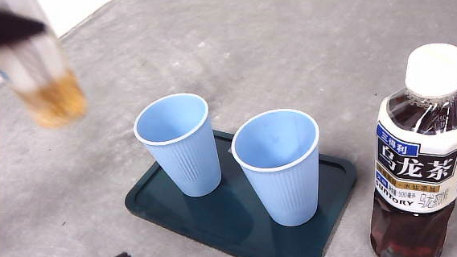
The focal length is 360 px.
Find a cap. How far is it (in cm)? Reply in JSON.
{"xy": [436, 64], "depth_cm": 20.6}
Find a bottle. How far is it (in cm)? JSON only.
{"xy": [427, 128], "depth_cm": 21.9}
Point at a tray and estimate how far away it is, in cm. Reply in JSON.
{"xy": [228, 219], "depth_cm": 42.0}
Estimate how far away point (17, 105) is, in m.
0.716
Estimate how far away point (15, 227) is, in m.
0.494
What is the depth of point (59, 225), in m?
0.478
